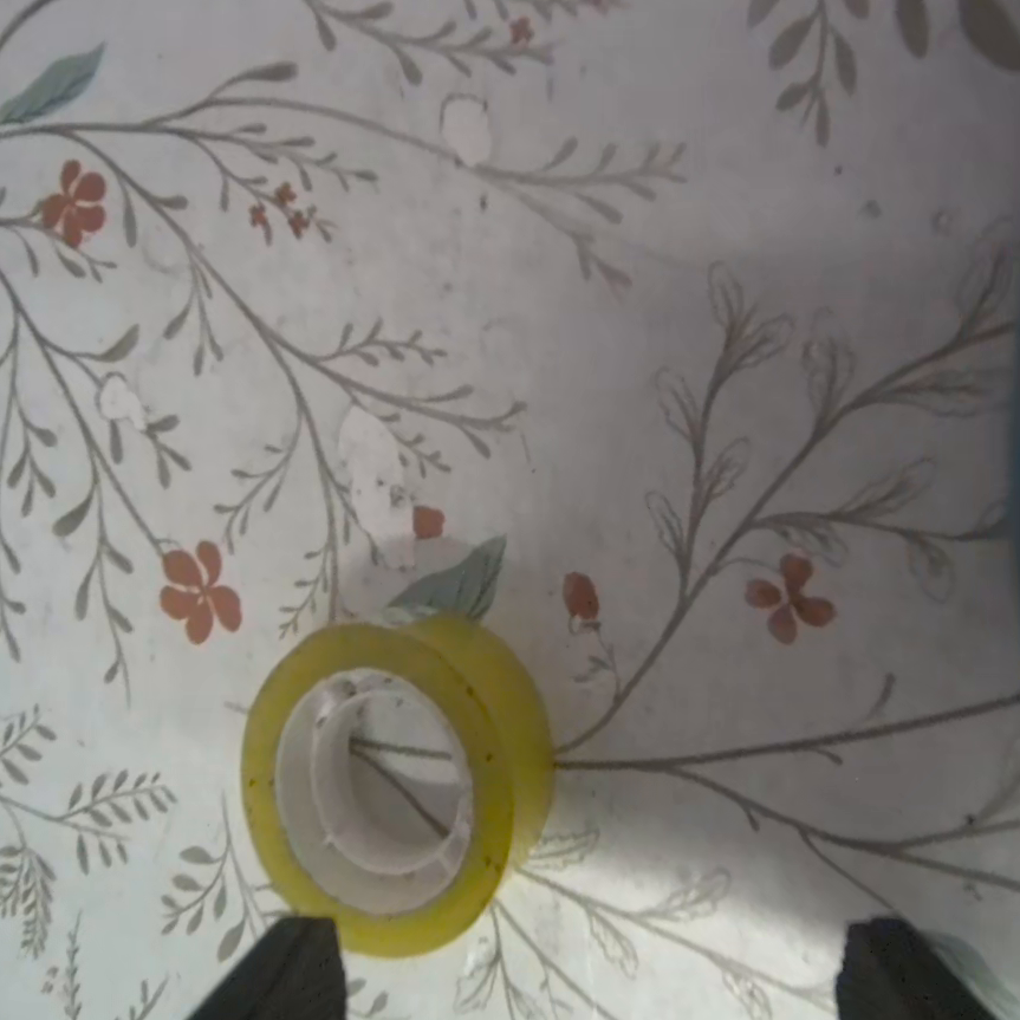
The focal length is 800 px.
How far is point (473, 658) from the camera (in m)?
0.126
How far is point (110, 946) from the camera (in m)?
0.163
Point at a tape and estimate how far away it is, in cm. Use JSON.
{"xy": [388, 833], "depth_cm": 13.9}
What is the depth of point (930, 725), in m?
0.117
